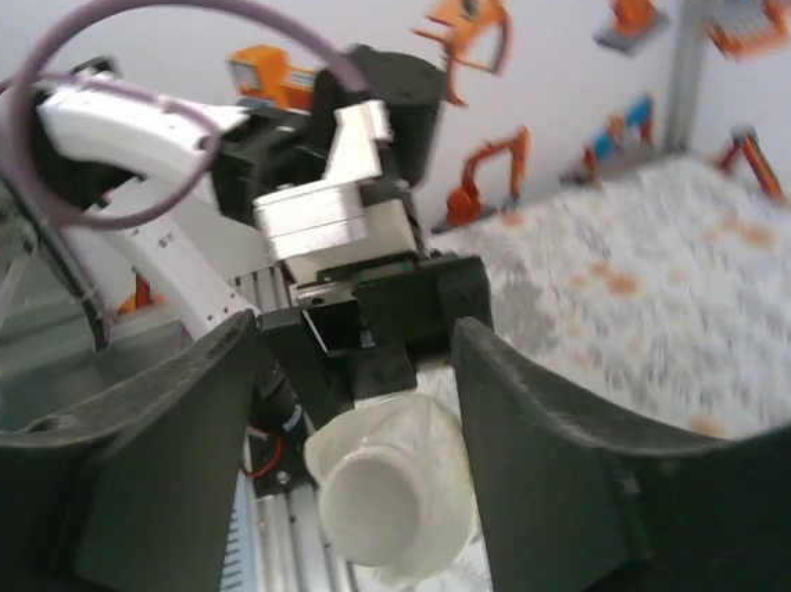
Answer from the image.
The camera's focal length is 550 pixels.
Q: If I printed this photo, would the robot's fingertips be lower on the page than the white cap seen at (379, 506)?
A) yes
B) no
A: B) no
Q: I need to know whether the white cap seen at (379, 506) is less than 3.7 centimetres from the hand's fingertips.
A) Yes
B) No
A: B) No
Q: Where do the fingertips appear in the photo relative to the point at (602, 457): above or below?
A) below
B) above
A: B) above
